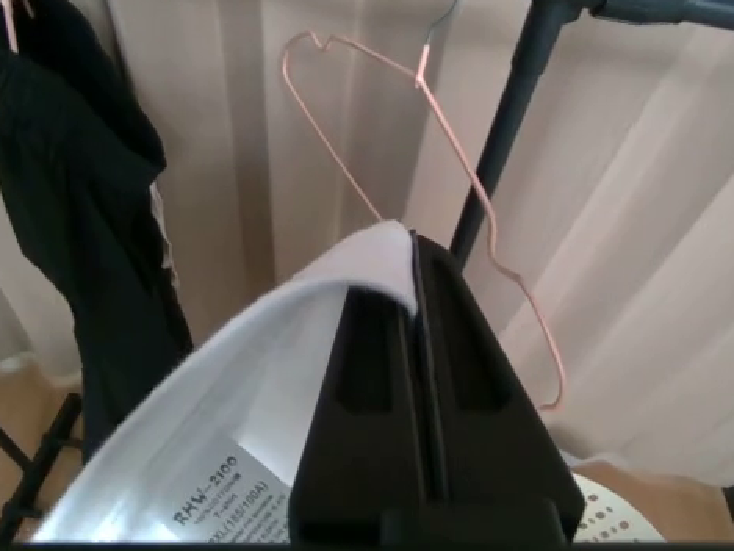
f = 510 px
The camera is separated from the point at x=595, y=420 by 1149 mm.
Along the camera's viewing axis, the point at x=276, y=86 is 615 mm out.
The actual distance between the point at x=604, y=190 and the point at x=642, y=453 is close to 870 mm.
